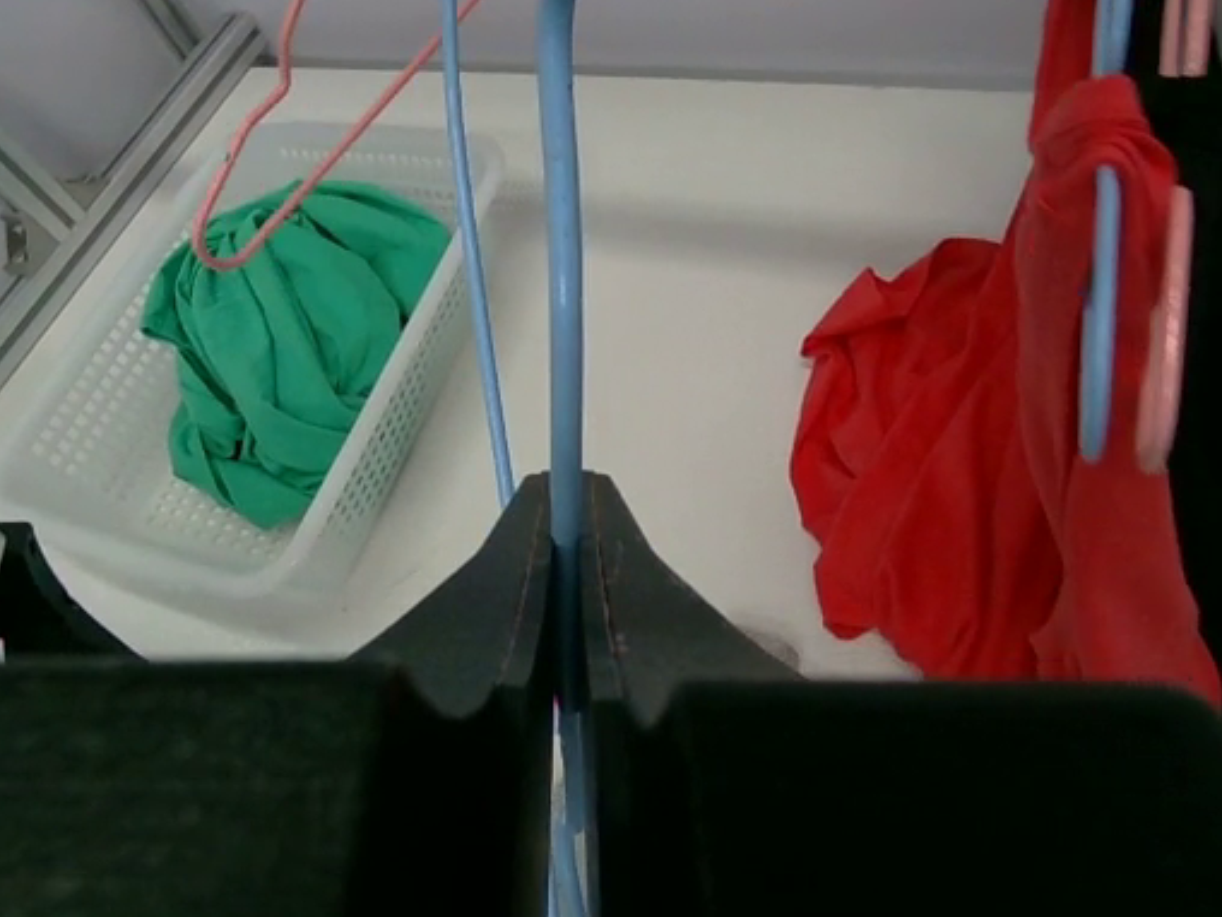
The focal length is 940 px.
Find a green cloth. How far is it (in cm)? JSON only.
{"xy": [287, 338], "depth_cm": 61.6}
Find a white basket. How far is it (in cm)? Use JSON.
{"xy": [82, 470], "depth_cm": 65.6}
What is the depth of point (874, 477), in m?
0.51
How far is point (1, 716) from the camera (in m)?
0.03
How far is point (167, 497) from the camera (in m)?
0.68
